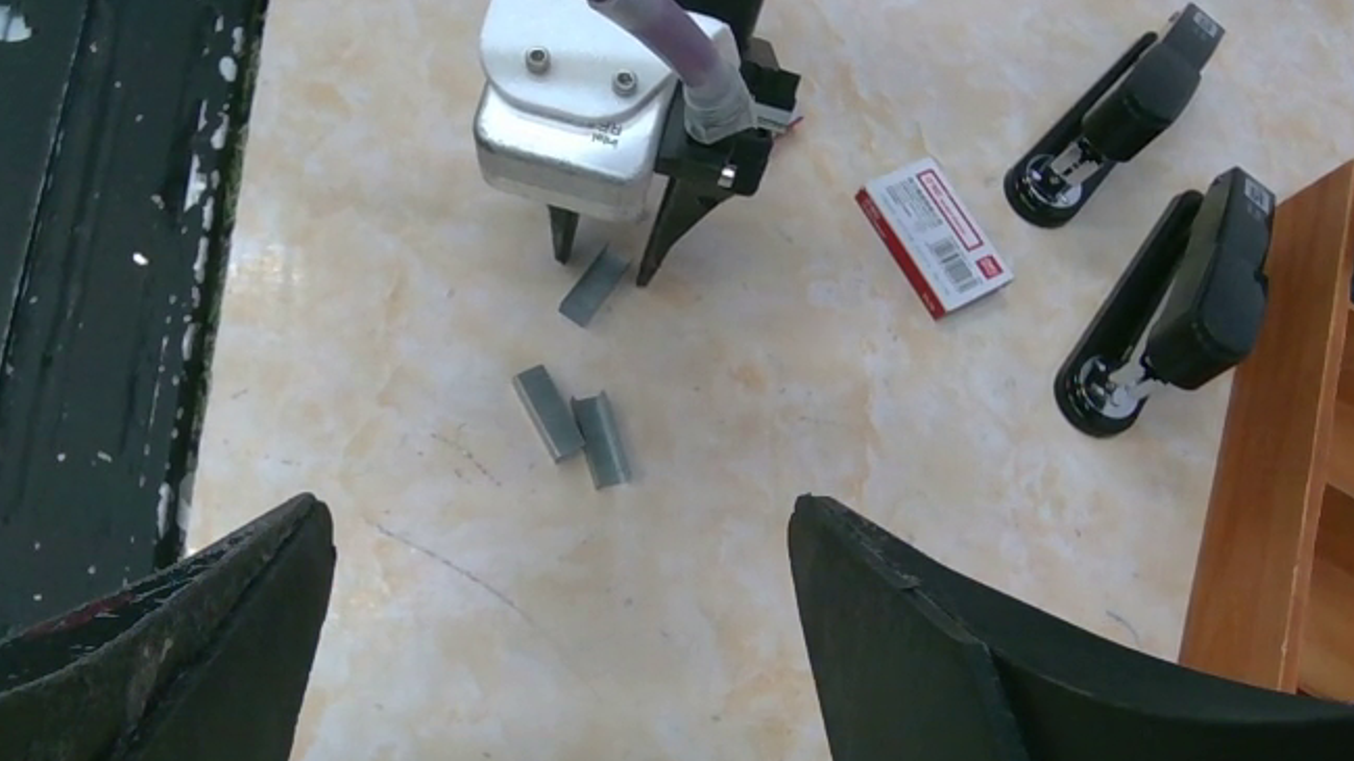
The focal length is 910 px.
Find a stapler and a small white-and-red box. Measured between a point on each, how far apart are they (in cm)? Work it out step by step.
Stapler: at (1194, 272), depth ≈ 36.1 cm
Small white-and-red box: at (948, 257), depth ≈ 39.3 cm
Gap across the image ≈ 8.9 cm
Depth gap = 39.3 - 36.1 = 3.2 cm
Straight-line distance = sqrt(gap across the image^2 + depth gap^2) = sqrt(8.9^2 + 3.2^2) = 9.5 cm
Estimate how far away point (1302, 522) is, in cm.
33.3
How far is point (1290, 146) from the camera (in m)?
0.474
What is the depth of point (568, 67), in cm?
20.0
